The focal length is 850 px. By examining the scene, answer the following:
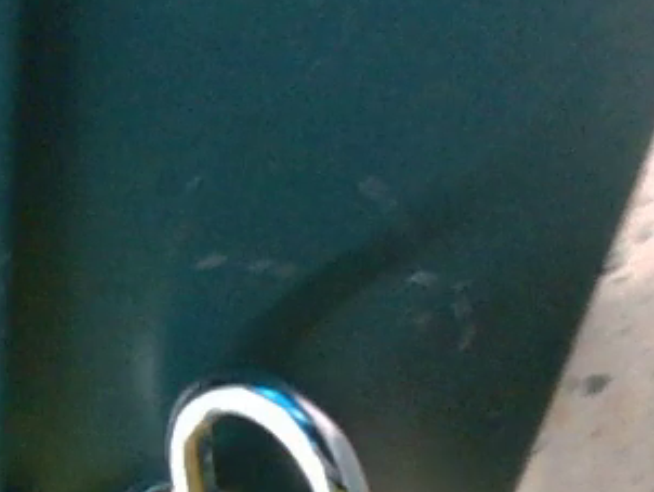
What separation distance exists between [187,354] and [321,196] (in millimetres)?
17

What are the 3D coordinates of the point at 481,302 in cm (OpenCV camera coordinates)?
(1.5, 0.6, 8.2)

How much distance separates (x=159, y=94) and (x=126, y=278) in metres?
0.01

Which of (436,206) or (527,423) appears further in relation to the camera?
(527,423)

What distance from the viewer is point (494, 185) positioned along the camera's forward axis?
76 mm

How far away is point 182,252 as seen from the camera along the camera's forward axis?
0.07 meters

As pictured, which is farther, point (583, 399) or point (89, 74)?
point (583, 399)

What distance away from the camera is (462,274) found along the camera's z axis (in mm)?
79

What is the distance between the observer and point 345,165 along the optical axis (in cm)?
6.9

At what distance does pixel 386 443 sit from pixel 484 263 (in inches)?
0.84

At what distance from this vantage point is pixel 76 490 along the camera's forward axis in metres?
0.07

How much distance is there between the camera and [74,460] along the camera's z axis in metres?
0.07

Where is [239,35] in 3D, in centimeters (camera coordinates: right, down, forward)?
(-0.6, -1.6, 6.6)

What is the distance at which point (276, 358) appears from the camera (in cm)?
7.4

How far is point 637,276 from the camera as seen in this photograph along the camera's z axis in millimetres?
85

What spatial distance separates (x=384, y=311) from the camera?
77 millimetres

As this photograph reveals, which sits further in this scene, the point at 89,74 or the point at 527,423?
the point at 527,423

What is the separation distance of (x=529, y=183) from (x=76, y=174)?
4.0 cm

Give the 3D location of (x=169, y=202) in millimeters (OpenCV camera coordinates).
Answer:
(-12, -3, 65)
